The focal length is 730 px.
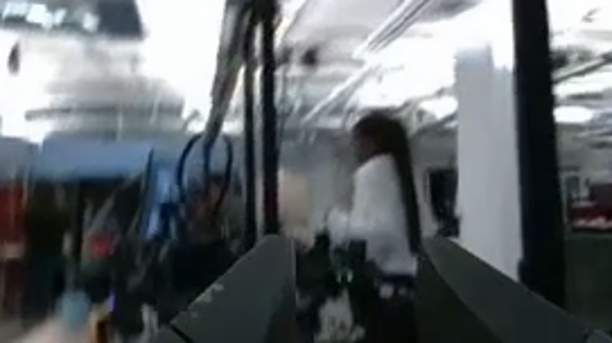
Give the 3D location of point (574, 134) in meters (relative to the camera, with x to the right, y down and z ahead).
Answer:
(1.825, -0.256, 4.970)

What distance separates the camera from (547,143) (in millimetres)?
778

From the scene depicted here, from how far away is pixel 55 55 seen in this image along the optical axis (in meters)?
5.164

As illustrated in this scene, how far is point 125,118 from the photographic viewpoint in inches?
203.91

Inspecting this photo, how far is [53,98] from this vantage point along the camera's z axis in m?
5.152

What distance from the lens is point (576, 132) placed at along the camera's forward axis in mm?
4970

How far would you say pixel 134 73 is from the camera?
519.7 centimetres

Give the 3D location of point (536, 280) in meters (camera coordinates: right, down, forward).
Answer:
(0.243, 0.115, 0.778)

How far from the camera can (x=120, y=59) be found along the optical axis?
5204 mm

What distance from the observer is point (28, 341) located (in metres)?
2.101

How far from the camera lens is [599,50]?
16.132 ft
